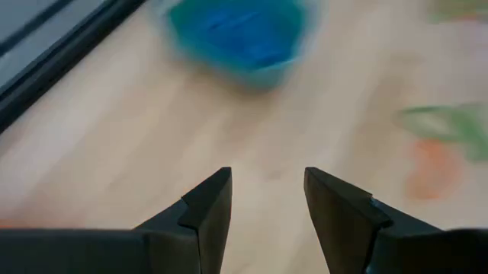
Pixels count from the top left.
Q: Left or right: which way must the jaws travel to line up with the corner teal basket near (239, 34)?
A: left
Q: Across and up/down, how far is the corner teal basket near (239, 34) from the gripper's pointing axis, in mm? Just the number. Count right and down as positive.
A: (-18, -71)
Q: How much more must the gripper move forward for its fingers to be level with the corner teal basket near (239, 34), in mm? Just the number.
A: 191
